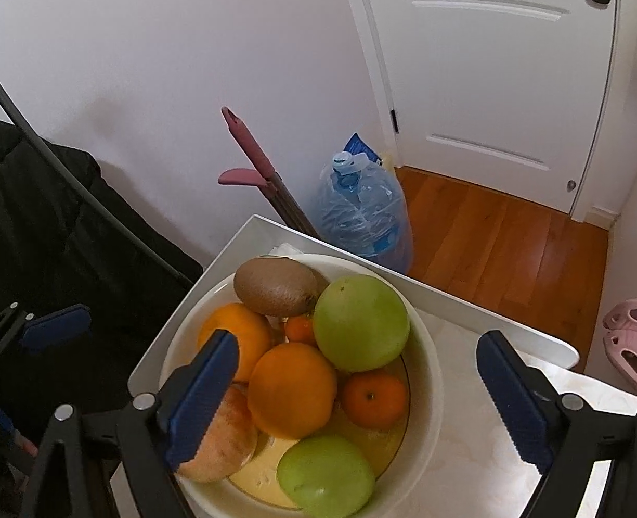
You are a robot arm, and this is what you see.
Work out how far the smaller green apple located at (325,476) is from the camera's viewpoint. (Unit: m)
About 0.131 metres.
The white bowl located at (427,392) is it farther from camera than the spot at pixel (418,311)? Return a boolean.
False
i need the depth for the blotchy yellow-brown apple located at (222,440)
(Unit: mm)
About 150 millimetres.
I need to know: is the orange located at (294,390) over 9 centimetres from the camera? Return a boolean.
True
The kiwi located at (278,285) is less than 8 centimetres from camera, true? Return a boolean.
False
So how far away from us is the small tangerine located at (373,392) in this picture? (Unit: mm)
About 164 millimetres.
